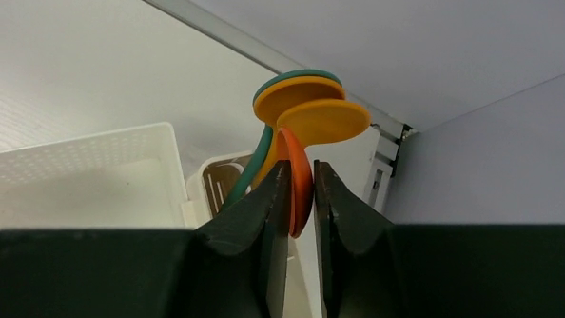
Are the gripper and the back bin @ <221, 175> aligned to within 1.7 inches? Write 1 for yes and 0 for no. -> 0
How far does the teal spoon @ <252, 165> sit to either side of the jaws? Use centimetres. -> Left 2.5 centimetres.
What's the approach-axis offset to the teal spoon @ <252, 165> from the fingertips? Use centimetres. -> 2.4 centimetres.
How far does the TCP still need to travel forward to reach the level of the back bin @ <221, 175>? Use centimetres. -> 2.5 centimetres.
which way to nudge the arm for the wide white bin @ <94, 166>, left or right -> Left.
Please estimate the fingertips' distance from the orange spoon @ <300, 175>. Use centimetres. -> 1.9 centimetres.
